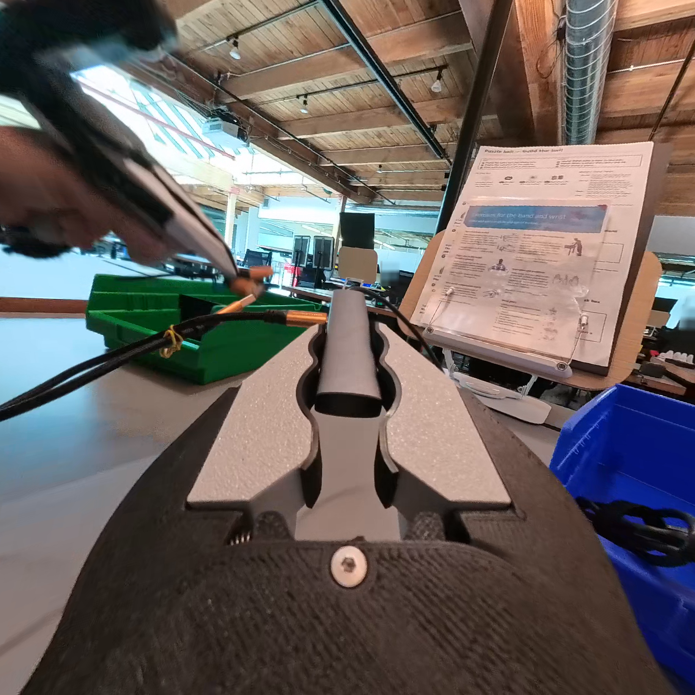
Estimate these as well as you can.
1. I need to know: is pixel (157, 420) over 20 centimetres from the camera?
(A) No (B) Yes
B
2. I need to know: is pixel (132, 264) over 100 centimetres from the camera?
(A) Yes (B) No
A
3. I need to know: is pixel (97, 22) over 8.7 centimetres from the camera?
(A) Yes (B) No
A
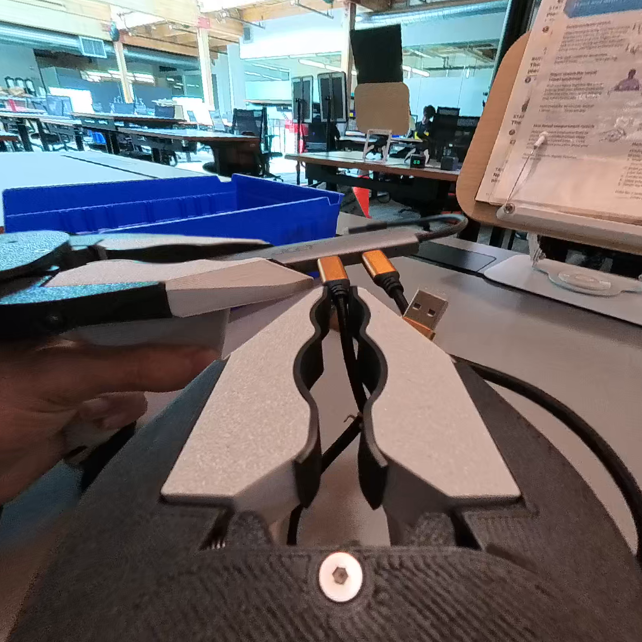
4. I need to know: is pixel (608, 173) over 87 centimetres from the camera?
(A) No (B) Yes
A
5. I need to know: is pixel (622, 332) over 30 centimetres from the camera?
(A) Yes (B) No
A
6. I need to know: is pixel (154, 157) over 300 centimetres from the camera?
(A) Yes (B) No
A
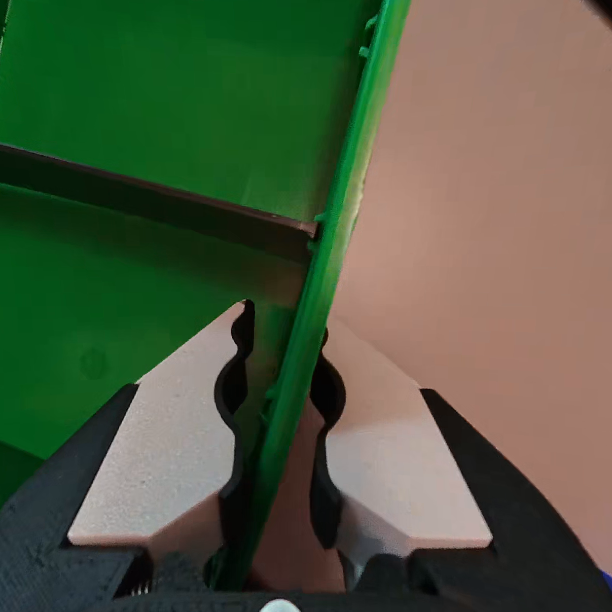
7. I need to know: is pixel (52, 116) over 8 centimetres from the camera?
(A) No (B) Yes
B
8. I need to know: is pixel (587, 412) over 42 centimetres from the camera?
(A) No (B) Yes
A
9. I need to know: is pixel (416, 444) over 5 centimetres from the camera?
(A) Yes (B) No
A
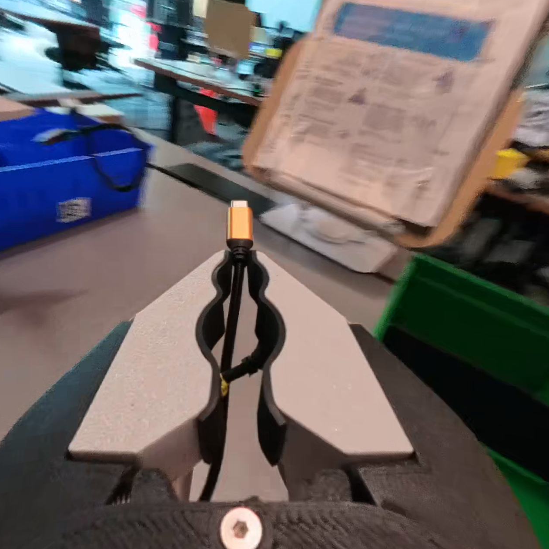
10. I need to know: is pixel (468, 104) over 70 centimetres from the camera?
(A) Yes (B) No
B
11. I need to know: is pixel (456, 466) over 10 centimetres from the camera?
(A) No (B) Yes
A
12. I need to know: is pixel (312, 159) over 26 centimetres from the camera?
(A) No (B) Yes
B
